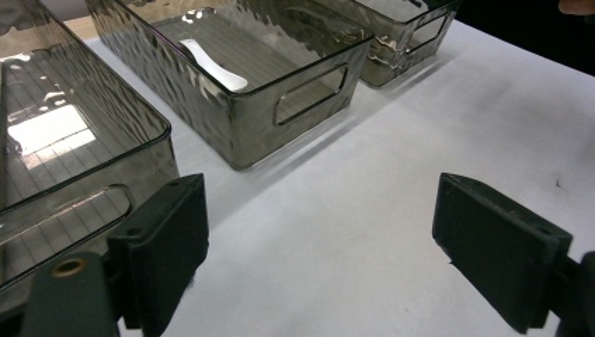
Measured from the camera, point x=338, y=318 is 0.185 m away.
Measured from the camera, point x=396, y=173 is 0.267 m away.
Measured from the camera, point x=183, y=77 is 0.229 m away.
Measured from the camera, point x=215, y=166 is 0.247 m away.
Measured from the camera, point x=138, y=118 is 0.197 m away.
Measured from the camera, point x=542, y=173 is 0.290 m away.
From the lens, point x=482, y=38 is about 0.464 m away.
